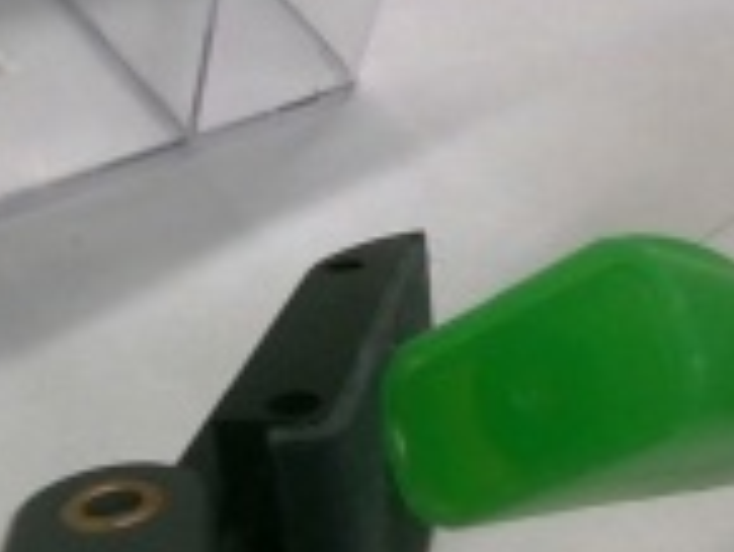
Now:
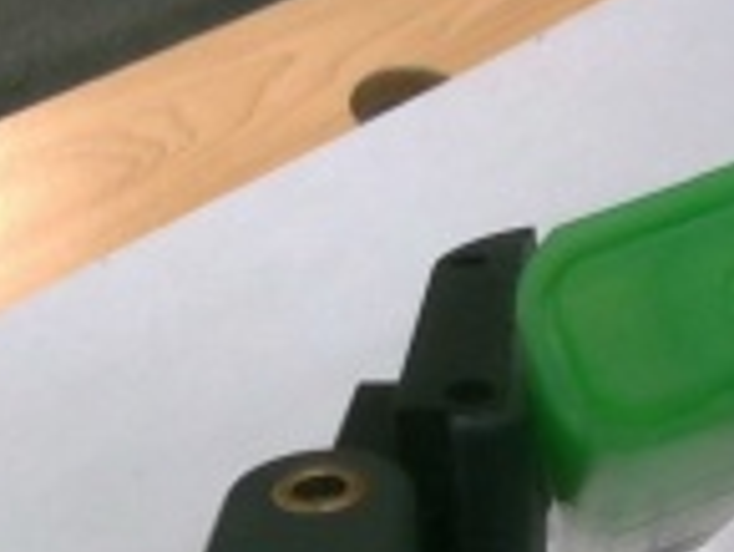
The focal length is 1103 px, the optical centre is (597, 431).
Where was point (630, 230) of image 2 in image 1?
moved
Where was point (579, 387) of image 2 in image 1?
moved
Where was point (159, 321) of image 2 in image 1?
out of view
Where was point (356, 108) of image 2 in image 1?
out of view
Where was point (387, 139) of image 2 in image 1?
out of view
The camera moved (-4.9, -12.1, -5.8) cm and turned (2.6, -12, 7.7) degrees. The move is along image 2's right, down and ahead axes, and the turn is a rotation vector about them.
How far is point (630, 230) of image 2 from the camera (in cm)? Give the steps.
Same point in image 1: it moved, so can't triangulate
Estimated depth ≈ 7.9 cm
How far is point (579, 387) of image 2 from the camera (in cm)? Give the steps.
Same point in image 1: it moved, so can't triangulate
Estimated depth ≈ 7.9 cm
